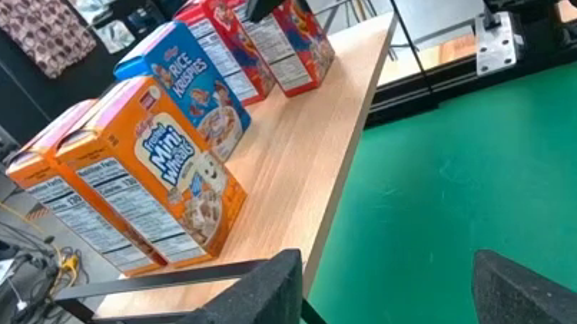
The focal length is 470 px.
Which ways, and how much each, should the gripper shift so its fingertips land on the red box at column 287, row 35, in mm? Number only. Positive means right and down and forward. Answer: [-70, -41, 381]
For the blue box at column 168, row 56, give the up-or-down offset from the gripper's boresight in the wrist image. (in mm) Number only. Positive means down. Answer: -25
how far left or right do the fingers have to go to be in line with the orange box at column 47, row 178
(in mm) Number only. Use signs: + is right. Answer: -211
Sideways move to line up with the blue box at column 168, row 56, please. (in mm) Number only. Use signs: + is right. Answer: -172
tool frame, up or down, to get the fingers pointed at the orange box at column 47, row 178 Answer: down
